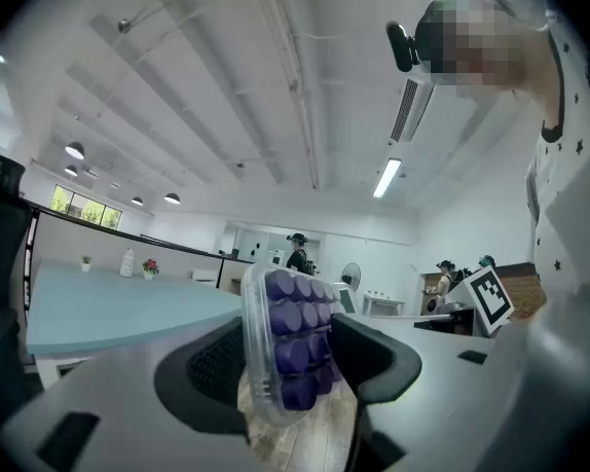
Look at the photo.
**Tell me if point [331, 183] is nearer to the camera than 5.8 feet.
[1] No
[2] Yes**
[1]

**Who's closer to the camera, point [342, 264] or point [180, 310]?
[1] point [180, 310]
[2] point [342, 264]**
[1]

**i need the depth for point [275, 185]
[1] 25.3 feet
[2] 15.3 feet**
[2]

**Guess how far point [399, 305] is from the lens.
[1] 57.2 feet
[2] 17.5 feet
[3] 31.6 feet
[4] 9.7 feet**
[4]

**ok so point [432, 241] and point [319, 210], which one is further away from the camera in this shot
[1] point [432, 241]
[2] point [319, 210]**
[2]

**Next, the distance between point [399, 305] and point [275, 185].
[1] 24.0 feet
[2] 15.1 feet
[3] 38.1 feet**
[2]

